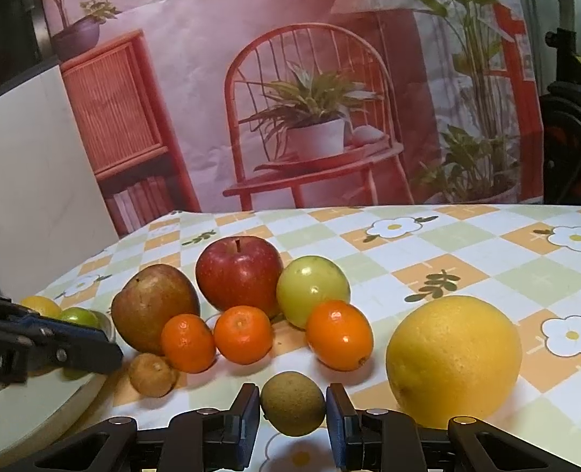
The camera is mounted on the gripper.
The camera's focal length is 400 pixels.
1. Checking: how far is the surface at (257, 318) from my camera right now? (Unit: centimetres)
Approx. 25.3 centimetres.
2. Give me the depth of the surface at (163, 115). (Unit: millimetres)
Approx. 896 millimetres.
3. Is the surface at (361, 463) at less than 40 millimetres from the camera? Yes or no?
No.
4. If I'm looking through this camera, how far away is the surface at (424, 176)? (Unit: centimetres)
Approx. 108.6 centimetres.
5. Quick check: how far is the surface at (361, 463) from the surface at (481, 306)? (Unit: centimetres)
Approx. 9.5 centimetres.
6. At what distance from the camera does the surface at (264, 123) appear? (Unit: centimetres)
Approx. 96.0 centimetres.
